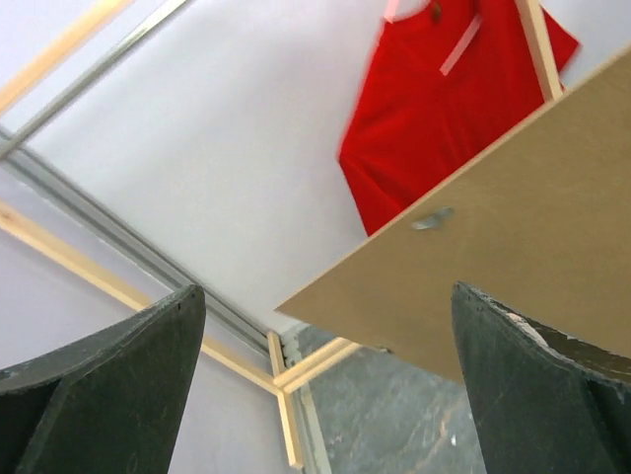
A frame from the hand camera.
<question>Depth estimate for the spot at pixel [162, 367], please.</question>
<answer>Around 0.112 meters</answer>
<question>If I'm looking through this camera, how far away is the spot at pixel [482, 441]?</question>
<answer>Around 0.116 meters</answer>
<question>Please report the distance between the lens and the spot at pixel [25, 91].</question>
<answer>Around 0.404 meters</answer>
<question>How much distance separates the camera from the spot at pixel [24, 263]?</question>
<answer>Around 0.480 meters</answer>
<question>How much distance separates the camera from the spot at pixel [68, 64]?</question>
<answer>Around 0.521 meters</answer>
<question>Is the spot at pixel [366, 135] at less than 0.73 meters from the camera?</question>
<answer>Yes</answer>
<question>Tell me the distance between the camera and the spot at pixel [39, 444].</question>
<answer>Around 0.066 meters</answer>
